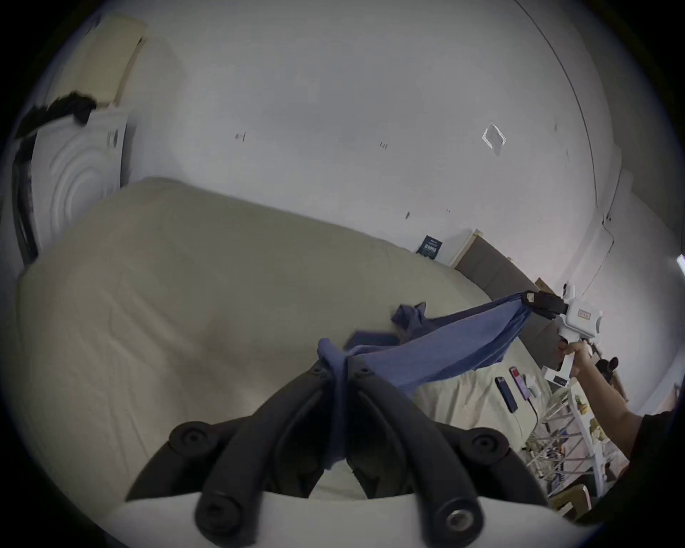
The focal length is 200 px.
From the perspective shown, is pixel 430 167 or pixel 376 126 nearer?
pixel 376 126

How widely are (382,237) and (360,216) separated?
20.9 cm

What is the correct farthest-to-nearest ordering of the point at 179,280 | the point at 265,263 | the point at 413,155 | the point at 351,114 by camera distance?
the point at 413,155
the point at 351,114
the point at 265,263
the point at 179,280

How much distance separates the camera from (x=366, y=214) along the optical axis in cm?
106.9

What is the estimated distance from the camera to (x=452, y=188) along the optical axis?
1.074 metres

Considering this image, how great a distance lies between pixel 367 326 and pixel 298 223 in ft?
1.734

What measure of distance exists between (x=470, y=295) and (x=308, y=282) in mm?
948

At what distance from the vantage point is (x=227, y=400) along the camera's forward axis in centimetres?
21.7

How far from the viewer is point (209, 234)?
19.09 inches

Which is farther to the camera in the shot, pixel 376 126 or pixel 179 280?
pixel 376 126

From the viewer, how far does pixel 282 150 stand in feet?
2.542

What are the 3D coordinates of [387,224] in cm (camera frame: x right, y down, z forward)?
(25.8, -29.3, 113.7)

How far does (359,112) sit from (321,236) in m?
0.620

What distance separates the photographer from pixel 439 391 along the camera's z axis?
39.4 cm

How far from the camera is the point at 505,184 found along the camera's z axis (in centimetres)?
111.3

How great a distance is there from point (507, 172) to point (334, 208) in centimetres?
133.5

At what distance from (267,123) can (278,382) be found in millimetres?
951

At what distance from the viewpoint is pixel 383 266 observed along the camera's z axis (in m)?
0.809

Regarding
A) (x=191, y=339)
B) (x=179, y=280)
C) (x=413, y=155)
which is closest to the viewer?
(x=191, y=339)

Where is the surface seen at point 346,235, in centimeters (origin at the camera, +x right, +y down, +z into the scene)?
(1.7, -18.4, 92.6)

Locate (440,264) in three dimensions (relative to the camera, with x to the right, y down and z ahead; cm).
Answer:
(65.5, -7.2, 126.6)

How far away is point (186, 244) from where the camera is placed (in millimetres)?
409

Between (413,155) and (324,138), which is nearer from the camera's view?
(324,138)
